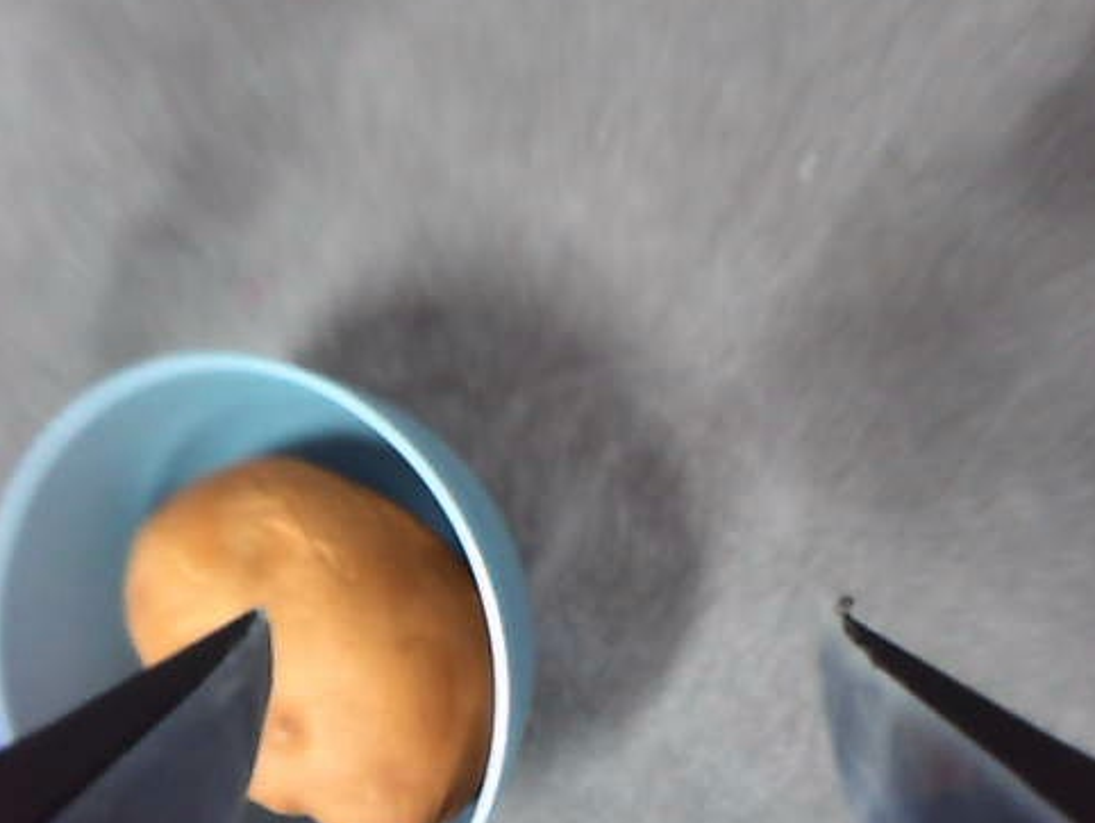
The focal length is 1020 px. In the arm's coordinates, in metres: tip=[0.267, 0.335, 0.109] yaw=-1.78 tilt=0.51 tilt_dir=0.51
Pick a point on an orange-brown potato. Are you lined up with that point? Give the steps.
Orange-brown potato: pixel (319, 649)
Spot straight below the gripper: (702, 560)
Offset right in the image: about -0.063 m
Offset up in the image: about -0.015 m
Image right, in the arm's axes = (cos(yaw), sin(yaw)) = (cos(-1.78), sin(-1.78)) = (-0.208, -0.978)
Image up, in the arm's axes = (-sin(yaw), cos(yaw)) = (0.978, -0.208)
Move = offset right * image right + offset up * image up = -0.063 * (-0.208, -0.978) + (-0.015) * (0.978, -0.208) = (-0.002, 0.065) m
Goal = tip + move = (0.267, 0.335) + (-0.002, 0.065) = (0.265, 0.400) m
Distance to move = sqrt((-0.002)^2 + 0.065^2) = 0.065 m
Lined up (within 0.02 m)? 0.065 >= 0.02, so no
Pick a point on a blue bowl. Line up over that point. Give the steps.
Blue bowl: pixel (67, 555)
Spot straight below the gripper: (702, 560)
Offset right in the image: about -0.135 m
Offset up in the image: about -0.002 m
Image right, in the arm's axes = (cos(yaw), sin(yaw)) = (cos(-1.78), sin(-1.78)) = (-0.208, -0.978)
Image up, in the arm's axes = (-sin(yaw), cos(yaw)) = (0.978, -0.208)
Move = offset right * image right + offset up * image up = -0.135 * (-0.208, -0.978) + (-0.002) * (0.978, -0.208) = (0.026, 0.132) m
Goal = tip + move = (0.267, 0.335) + (0.026, 0.132) = (0.293, 0.467) m
Distance to move = sqrt(0.026^2 + 0.132^2) = 0.135 m
Lined up before the move (within 0.02 m)? 0.135 >= 0.02, so no
